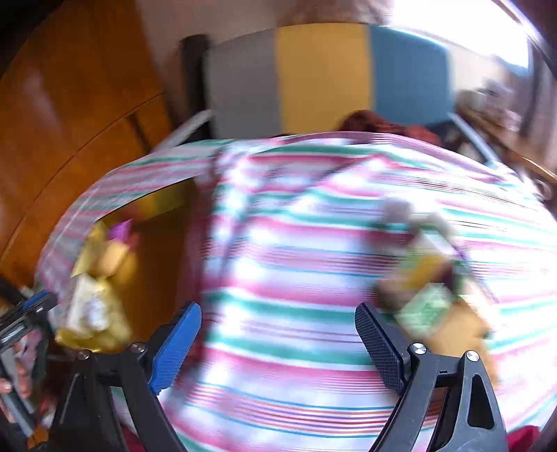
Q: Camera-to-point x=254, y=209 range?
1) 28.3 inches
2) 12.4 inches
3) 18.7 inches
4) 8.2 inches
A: 2
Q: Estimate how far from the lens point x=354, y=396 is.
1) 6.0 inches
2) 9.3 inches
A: 1
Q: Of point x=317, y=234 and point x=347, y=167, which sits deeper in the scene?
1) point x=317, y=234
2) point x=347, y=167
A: 2
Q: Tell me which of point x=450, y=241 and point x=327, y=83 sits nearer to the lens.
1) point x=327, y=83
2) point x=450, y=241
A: 2
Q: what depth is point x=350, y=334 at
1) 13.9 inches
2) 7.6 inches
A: 2
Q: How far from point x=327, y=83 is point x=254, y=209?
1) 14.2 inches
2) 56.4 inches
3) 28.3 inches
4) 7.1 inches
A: 3
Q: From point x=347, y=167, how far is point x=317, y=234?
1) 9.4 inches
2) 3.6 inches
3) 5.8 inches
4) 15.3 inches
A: 3
